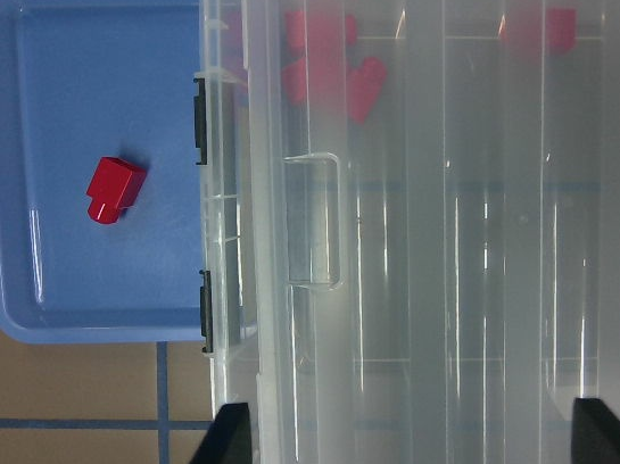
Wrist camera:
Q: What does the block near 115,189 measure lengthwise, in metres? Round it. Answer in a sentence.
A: A ruler laid along the block near 115,189 would read about 0.06 m.
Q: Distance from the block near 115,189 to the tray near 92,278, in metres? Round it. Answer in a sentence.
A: As the crow flies, the tray near 92,278 to the block near 115,189 is 0.10 m.
